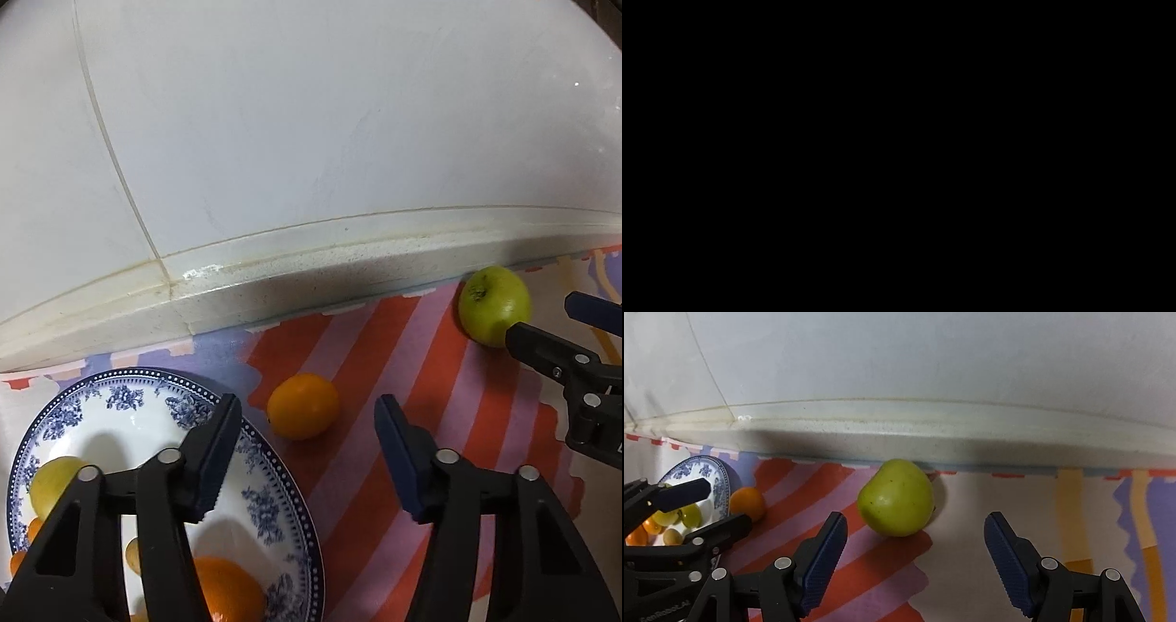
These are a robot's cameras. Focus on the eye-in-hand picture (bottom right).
The round green apple at column 897, row 498 measures 4.5 centimeters across.
In this image, the depth of the round green apple at column 897, row 498 is roughly 13.2 centimeters.
